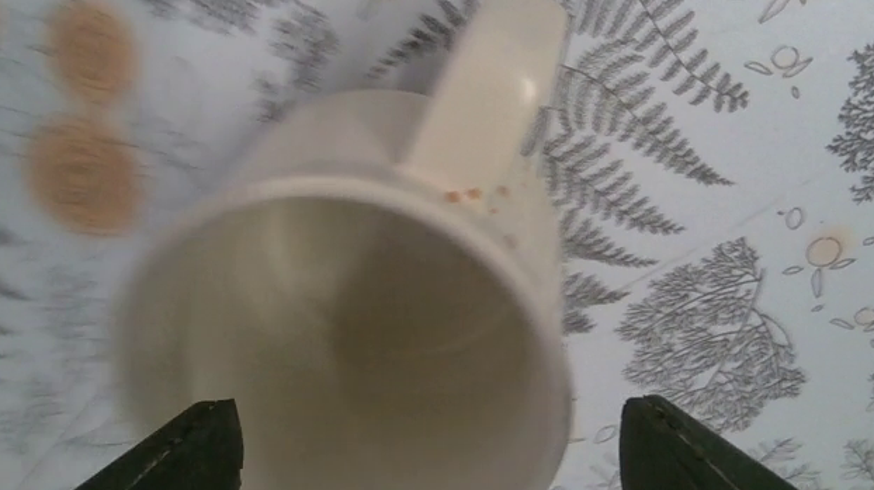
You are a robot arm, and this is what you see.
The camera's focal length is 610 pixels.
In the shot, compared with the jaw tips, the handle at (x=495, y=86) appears higher.
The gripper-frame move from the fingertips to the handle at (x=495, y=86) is 0.011 meters to the right, 0.047 meters up and 0.030 meters forward.
